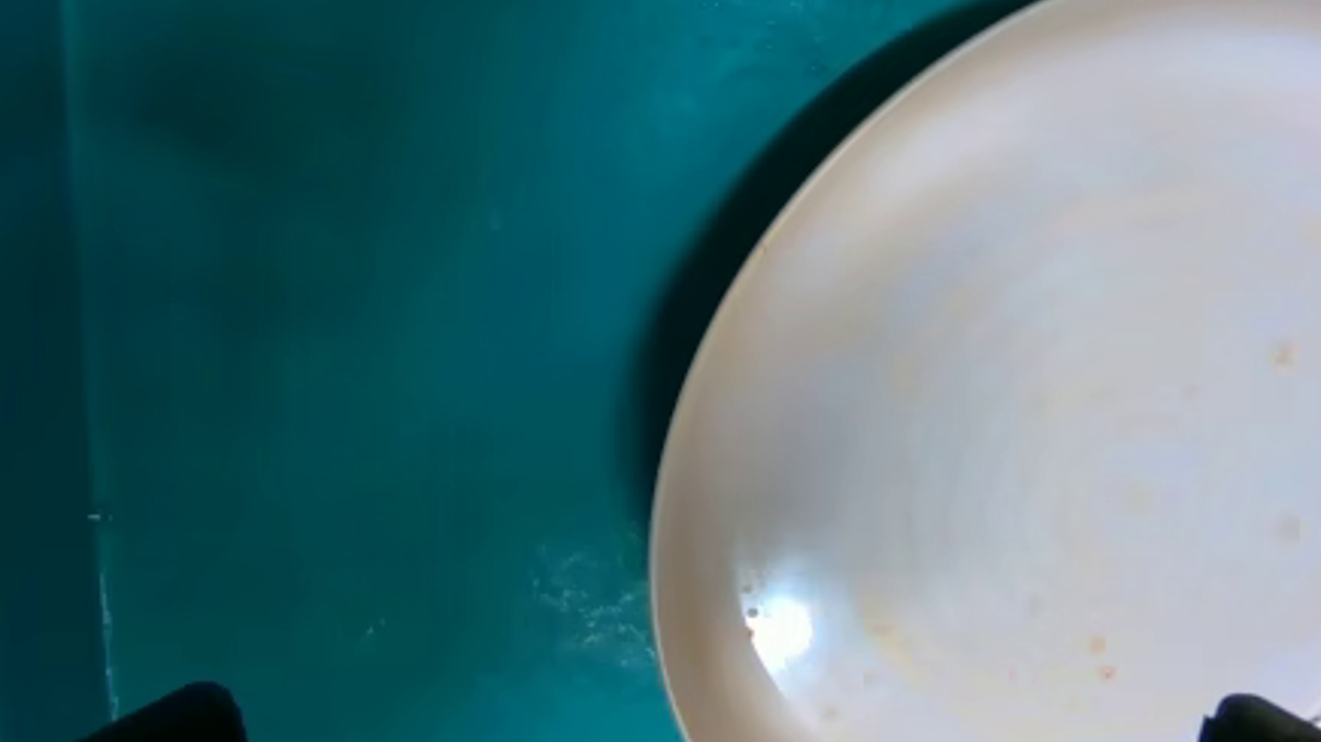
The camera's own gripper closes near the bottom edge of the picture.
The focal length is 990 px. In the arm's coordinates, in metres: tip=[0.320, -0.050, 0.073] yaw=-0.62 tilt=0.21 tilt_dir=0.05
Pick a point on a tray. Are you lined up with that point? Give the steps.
Tray: at (371, 110)
Going straight down, the gripper lands at: (639, 441)
Gap right in the image ≈ -0.039 m
Gap up in the image ≈ 0.055 m
Image right, in the arm's axes = (cos(yaw), sin(yaw)) = (cos(-0.62), sin(-0.62)) = (0.814, -0.581)
Image up, in the arm's axes = (-sin(yaw), cos(yaw)) = (0.581, 0.814)
Move = gap right * image right + gap up * image up = -0.039 * (0.814, -0.581) + 0.055 * (0.581, 0.814) = (0.000, 0.067) m
Goal = tip + move = (0.320, -0.050) + (0.000, 0.067) = (0.320, 0.017) m
Distance to move = sqrt(0.000^2 + 0.067^2) = 0.067 m
Lined up (within 0.02 m)? 0.067 >= 0.02, so no
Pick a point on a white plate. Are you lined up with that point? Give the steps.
White plate: at (1031, 528)
Going straight down, the gripper lands at: (639, 441)
Gap right in the image ≈ 0.073 m
Gap up in the image ≈ -0.021 m
Image right, in the arm's axes = (cos(yaw), sin(yaw)) = (cos(-0.62), sin(-0.62)) = (0.814, -0.581)
Image up, in the arm's axes = (-sin(yaw), cos(yaw)) = (0.581, 0.814)
Move = gap right * image right + gap up * image up = 0.073 * (0.814, -0.581) + (-0.021) * (0.581, 0.814) = (0.047, -0.060) m
Goal = tip + move = (0.320, -0.050) + (0.047, -0.060) = (0.367, -0.110) m
Distance to move = sqrt(0.047^2 + (-0.060)^2) = 0.076 m
Lined up (within 0.02 m)? 0.076 >= 0.02, so no
